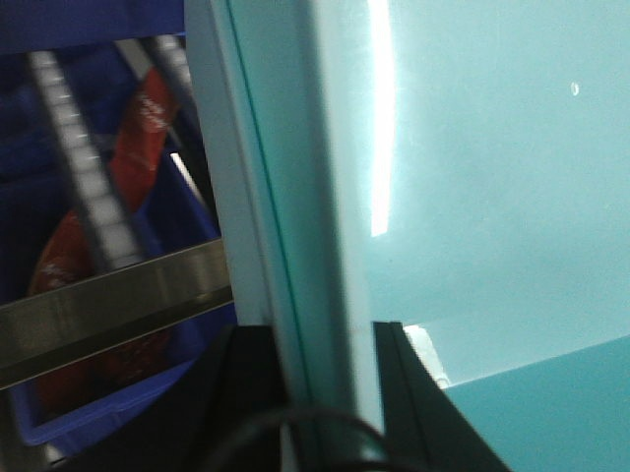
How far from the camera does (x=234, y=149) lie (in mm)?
97

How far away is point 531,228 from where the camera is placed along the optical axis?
0.686 feet

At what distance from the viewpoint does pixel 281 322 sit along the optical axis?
8.8cm

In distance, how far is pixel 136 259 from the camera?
41.9 cm

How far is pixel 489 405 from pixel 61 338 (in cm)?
32.4

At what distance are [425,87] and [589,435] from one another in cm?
15.5

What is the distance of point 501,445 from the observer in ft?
0.632

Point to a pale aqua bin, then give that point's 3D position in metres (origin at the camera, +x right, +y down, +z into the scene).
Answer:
(492, 197), at (0.077, -0.007, 0.197)

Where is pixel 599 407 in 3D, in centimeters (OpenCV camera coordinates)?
(12.3, 8.0, 20.3)

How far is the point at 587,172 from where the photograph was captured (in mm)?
219

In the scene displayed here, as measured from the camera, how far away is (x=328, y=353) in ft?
0.261

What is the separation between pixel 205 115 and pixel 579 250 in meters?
0.176

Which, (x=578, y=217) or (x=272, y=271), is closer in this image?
(x=272, y=271)

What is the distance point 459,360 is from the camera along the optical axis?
199 mm

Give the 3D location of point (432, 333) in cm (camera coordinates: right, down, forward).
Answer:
(5.0, 4.6, 18.8)

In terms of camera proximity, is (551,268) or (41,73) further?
(41,73)

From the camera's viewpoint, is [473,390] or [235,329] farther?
[473,390]

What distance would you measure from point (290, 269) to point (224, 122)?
0.138 feet
